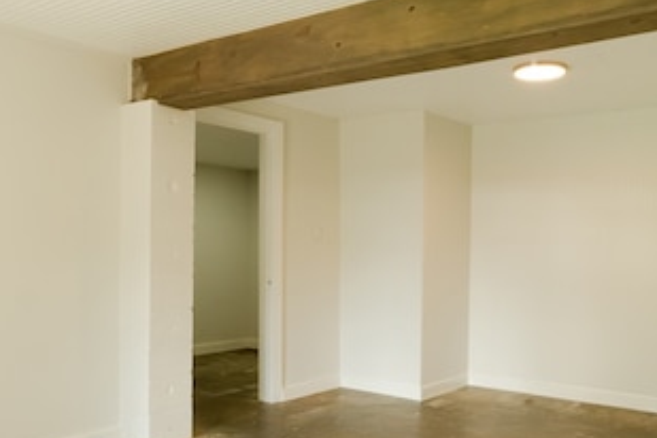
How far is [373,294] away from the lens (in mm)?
5539

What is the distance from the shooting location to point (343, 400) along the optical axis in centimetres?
524

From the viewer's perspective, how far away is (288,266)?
530 cm

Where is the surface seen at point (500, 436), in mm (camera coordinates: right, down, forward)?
(1206, 1518, 4239)

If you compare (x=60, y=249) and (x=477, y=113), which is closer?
(x=60, y=249)

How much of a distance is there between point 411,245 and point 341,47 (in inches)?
100

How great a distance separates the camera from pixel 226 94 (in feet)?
12.4

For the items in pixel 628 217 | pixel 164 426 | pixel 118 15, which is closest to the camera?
pixel 118 15

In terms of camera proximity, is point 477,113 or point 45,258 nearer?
point 45,258

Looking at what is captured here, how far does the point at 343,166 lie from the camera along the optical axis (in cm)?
580

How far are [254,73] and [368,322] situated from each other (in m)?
2.78

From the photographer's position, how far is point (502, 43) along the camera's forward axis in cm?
259

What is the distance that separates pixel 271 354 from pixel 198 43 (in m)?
2.57

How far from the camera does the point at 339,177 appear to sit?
5.81 metres

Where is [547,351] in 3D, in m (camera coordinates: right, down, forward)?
(1.93, 1.17, 5.33)

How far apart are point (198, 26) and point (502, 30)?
1.74m

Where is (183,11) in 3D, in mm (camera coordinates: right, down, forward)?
(-714, -1043, 3303)

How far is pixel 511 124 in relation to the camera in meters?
5.65

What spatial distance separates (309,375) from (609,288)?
8.69ft

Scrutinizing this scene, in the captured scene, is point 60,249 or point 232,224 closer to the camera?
point 60,249

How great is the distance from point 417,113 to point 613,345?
2528mm

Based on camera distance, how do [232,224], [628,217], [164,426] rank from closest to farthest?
[164,426] → [628,217] → [232,224]

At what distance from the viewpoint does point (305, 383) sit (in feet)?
17.8
